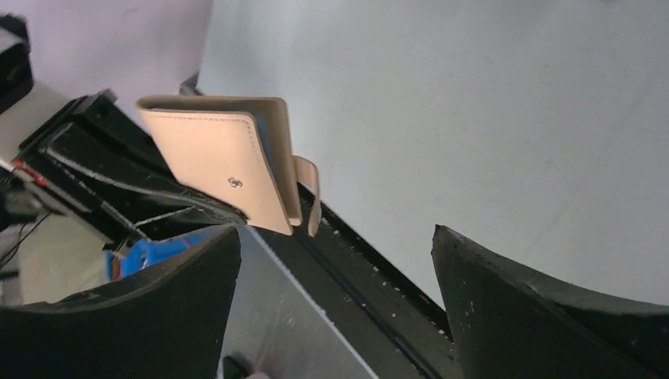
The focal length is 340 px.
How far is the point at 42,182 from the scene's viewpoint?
199 mm

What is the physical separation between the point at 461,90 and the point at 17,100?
0.345 metres

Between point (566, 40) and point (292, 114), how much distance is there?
35.0 centimetres

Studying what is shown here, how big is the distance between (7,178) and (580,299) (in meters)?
0.328

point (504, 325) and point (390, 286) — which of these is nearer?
point (504, 325)

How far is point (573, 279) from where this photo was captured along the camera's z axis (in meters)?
0.285

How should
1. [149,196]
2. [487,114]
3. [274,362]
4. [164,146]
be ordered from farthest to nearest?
[274,362] > [487,114] > [149,196] > [164,146]

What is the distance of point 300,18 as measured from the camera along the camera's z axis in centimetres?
48.7

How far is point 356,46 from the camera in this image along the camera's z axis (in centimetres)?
42.3

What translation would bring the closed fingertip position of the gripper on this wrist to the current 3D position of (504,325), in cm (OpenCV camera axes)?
(4.3, 1.7, -6.4)

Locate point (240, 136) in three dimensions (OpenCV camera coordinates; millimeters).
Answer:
(-51, -28, 179)

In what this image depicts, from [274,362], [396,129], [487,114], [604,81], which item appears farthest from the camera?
[274,362]

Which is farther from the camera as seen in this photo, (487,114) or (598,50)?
(487,114)

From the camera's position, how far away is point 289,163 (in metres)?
0.200

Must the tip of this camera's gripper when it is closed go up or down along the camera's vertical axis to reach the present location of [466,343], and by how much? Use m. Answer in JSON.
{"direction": "down", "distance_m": 0.033}

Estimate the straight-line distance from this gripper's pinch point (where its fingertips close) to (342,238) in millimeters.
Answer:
316

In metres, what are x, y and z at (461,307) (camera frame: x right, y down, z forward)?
(0.042, 0.039, 0.113)

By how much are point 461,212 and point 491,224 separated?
0.102 ft

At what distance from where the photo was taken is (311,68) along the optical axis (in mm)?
480

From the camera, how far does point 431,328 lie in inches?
14.94

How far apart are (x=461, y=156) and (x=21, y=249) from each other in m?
0.889

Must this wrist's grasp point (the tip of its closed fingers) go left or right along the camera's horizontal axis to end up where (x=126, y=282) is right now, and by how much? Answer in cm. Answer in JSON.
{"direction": "left", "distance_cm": 5.2}

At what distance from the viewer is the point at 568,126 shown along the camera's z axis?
0.917ft

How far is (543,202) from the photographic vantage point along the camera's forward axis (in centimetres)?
29.7

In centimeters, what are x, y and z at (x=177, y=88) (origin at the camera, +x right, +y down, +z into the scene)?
(-36.3, -23.3, 76.9)

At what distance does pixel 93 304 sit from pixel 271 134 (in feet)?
0.430

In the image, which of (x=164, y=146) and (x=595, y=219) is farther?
(x=595, y=219)
